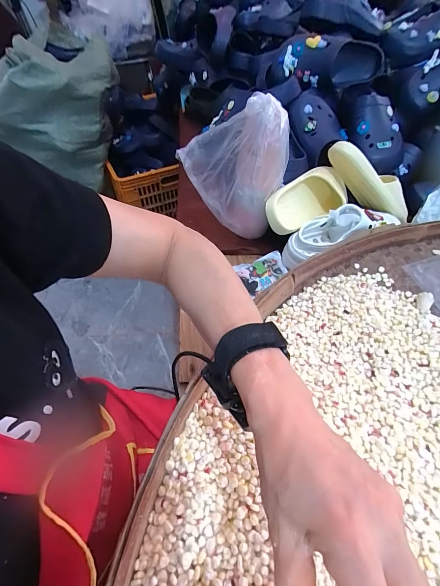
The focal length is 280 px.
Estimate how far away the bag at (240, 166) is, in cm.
52.4
